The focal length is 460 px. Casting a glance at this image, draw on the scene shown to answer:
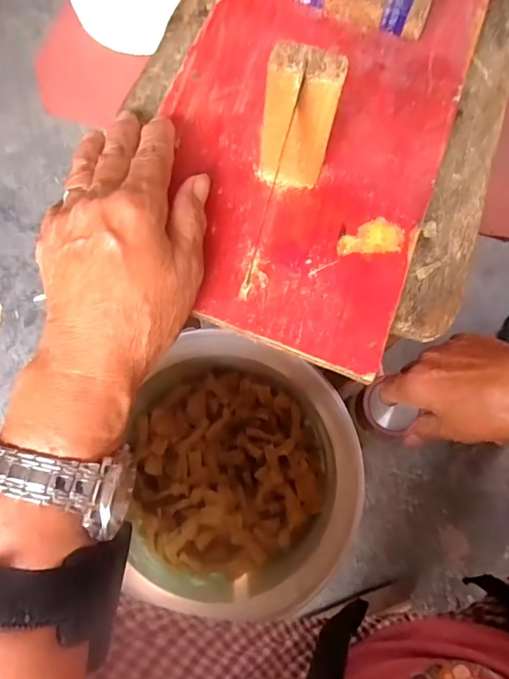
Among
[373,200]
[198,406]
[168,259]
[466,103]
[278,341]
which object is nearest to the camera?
[168,259]

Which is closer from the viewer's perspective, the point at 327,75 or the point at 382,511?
the point at 327,75

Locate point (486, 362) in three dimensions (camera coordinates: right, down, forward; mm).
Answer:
(148, 14, 295)

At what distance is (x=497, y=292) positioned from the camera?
73.2 centimetres

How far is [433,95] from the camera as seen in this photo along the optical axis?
28.6 centimetres

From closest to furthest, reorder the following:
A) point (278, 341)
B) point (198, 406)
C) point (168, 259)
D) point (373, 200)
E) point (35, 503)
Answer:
point (35, 503) → point (168, 259) → point (278, 341) → point (373, 200) → point (198, 406)

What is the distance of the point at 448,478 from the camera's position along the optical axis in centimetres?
65.7

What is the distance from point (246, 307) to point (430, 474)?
1.731 feet

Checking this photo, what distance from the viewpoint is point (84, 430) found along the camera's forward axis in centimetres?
19.4

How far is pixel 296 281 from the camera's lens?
0.249 meters

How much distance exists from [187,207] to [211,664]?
0.900 ft

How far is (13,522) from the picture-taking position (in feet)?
0.599

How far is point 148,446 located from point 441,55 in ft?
1.503

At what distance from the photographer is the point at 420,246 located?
0.897 ft

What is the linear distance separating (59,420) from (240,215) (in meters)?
0.143

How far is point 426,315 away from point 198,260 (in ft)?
0.431

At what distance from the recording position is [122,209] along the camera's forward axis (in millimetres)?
212

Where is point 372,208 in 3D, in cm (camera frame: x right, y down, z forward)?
(6.8, -7.5, 26.4)

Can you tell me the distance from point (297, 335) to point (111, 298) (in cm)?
9.5

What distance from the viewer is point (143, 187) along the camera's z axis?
219mm

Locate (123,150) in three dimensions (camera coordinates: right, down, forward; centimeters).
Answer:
(-7.1, -10.2, 25.0)

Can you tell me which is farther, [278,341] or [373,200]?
[373,200]

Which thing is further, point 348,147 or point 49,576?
point 348,147
